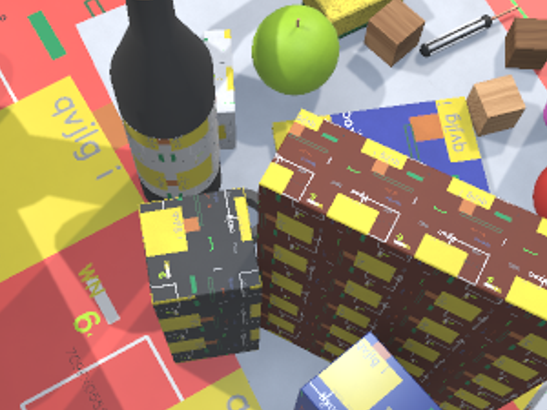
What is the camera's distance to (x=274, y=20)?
77.0 cm

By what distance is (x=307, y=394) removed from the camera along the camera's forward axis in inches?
20.76

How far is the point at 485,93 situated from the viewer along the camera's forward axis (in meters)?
0.78

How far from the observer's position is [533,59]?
2.696 ft

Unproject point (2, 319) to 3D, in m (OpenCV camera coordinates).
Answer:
(-0.243, 0.103, 0.721)

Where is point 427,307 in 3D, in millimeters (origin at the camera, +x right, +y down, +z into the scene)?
(92, 61, 496)

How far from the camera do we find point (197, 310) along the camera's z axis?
0.58 meters

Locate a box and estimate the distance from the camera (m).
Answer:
(223, 84), 0.743 m

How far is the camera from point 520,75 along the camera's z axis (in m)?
0.84

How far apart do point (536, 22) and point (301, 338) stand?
1.258ft

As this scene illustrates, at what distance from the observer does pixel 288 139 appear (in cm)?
47.1

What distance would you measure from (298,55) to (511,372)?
0.36 meters

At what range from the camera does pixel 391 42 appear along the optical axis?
808mm
